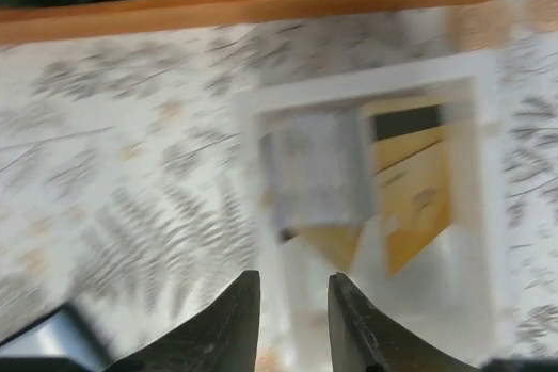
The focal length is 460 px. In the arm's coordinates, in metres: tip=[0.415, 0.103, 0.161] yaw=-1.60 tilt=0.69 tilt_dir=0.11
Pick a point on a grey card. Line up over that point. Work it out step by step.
Grey card: pixel (319, 173)
Where the gripper would land: (322, 207)
Error right in the picture ≈ -0.003 m
Error up in the picture ≈ 0.022 m
Picture right, in the arm's axes = (cos(yaw), sin(yaw)) = (cos(-1.60), sin(-1.60)) = (-0.029, -1.000)
Picture up, in the arm's axes = (-sin(yaw), cos(yaw)) = (1.000, -0.029)
Move = error right × picture right + error up × picture up = -0.003 × (-0.029, -1.000) + 0.022 × (1.000, -0.029) = (0.022, 0.002) m
Target = tip + move = (0.415, 0.103) + (0.022, 0.002) = (0.437, 0.105) m
Distance to move = √(0.022² + 0.002²) = 0.022 m
Lined up before moving (within 0.02 m)? 0.022 ≥ 0.02, so no
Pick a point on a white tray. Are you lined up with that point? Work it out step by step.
White tray: pixel (479, 166)
Where the gripper would land: (322, 207)
Error right in the picture ≈ 0.096 m
Error up in the picture ≈ 0.027 m
Picture right, in the arm's axes = (cos(yaw), sin(yaw)) = (cos(-1.60), sin(-1.60)) = (-0.029, -1.000)
Picture up, in the arm's axes = (-sin(yaw), cos(yaw)) = (1.000, -0.029)
Move = error right × picture right + error up × picture up = 0.096 × (-0.029, -1.000) + 0.027 × (1.000, -0.029) = (0.024, -0.097) m
Target = tip + move = (0.415, 0.103) + (0.024, -0.097) = (0.439, 0.006) m
Distance to move = √(0.024² + (-0.097)²) = 0.100 m
Lined up (within 0.02 m)? 0.100 ≥ 0.02, so no
